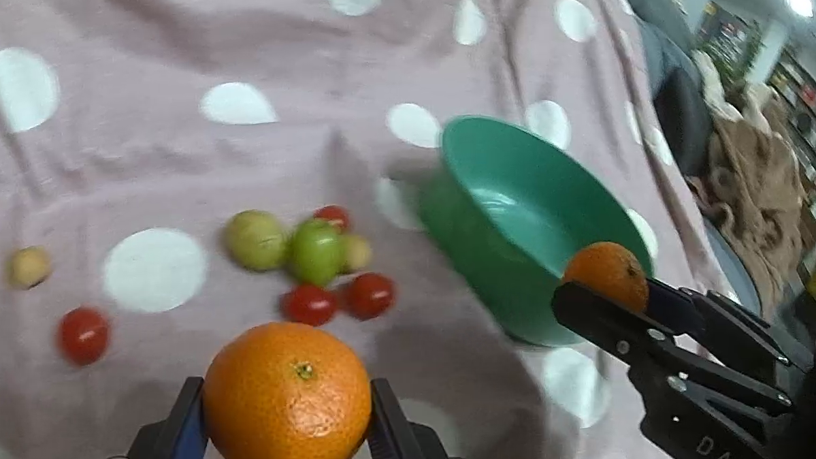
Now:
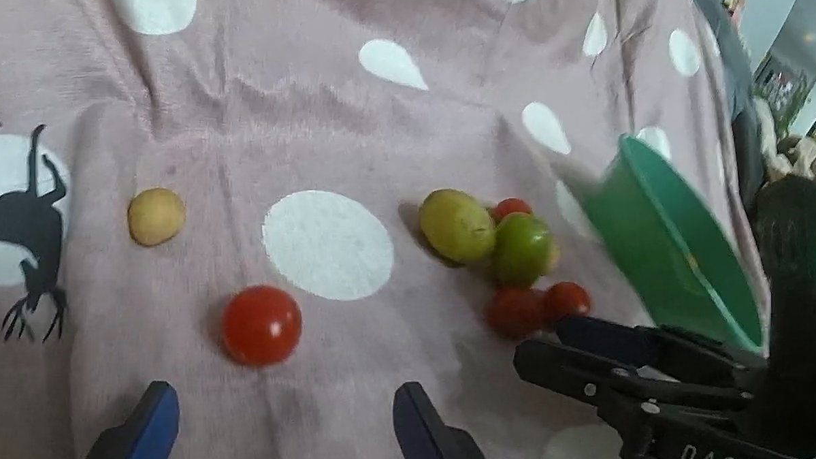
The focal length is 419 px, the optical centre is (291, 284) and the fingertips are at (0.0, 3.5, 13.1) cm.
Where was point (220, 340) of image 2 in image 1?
[60, 349]
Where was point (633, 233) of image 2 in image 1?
[448, 216]
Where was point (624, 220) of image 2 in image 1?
[442, 204]
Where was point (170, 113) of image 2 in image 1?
[44, 187]
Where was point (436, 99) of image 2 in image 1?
[273, 128]
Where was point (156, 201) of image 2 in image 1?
[26, 256]
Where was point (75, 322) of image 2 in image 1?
out of view
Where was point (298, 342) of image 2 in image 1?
[109, 345]
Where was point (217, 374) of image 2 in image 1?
[58, 373]
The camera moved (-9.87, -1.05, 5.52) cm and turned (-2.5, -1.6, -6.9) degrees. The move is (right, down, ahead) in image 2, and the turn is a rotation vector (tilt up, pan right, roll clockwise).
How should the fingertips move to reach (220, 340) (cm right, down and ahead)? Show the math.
Same point in image 1: (60, 349)
Lens distortion: too large to triangulate
Depth ≈ 16.5 cm
Right of the camera = (x - centre x) × depth / focal length = (220 - 291) × 16.5 / 419 = -2.8 cm
Down from the camera = (y - centre y) × depth / focal length = (340 - 284) × 16.5 / 419 = 2.2 cm
Offset = (right, down, depth) - fingertips = (-2.8, 2.2, 16.5) - (0.0, 3.5, 13.1) = (-2.8, -1.3, 3.4) cm
Between the fingers? no
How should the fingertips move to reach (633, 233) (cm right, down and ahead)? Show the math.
Same point in image 1: (448, 216)
Lens distortion: too large to triangulate
Depth ≈ 19.4 cm
Right of the camera ≈ 21.2 cm
Down from the camera ≈ -3.2 cm
Offset = (right, down, depth) - fingertips = (21.2, -3.2, 19.4) - (0.0, 3.5, 13.1) = (21.2, -6.7, 6.3) cm
Between the fingers? no
